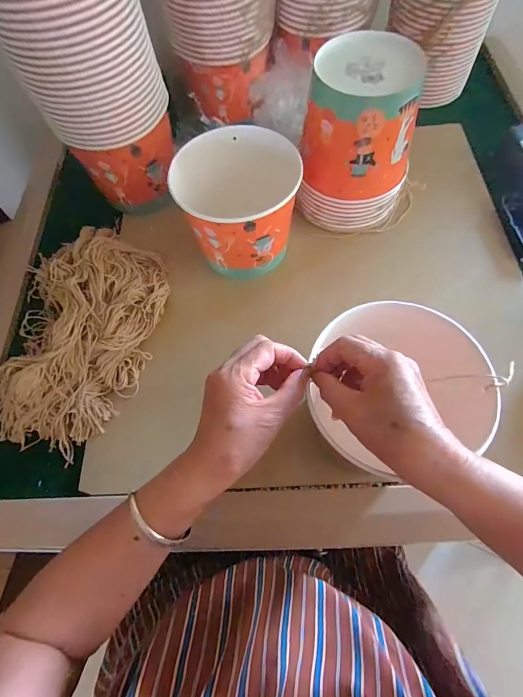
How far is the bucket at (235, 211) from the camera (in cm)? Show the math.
Opposite edges: (237, 125), (237, 278)
Real size ≈ 20.1 cm
Apparent size = 278 - 125 = 153 px
Focal length ≈ 360 px
Distance = focal length × real size / apparent size = 360 × 20.1 / 153 = 47.3 cm
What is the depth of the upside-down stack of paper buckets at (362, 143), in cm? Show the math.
Opposite edges: (375, 31), (344, 232)
Real size ≈ 27.6 cm
Apparent size = √((375 - 344)² + (232 - 31)²) = 203 px
Distance = focal length × real size / apparent size = 360 × 27.6 / 203 = 48.9 cm
